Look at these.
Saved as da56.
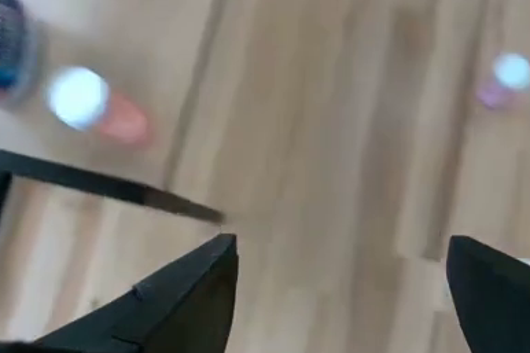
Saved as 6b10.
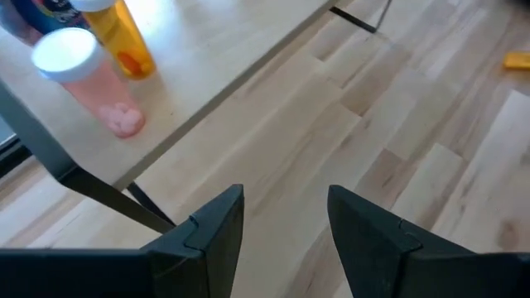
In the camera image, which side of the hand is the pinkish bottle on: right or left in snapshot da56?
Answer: right
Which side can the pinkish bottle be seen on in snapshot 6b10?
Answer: left
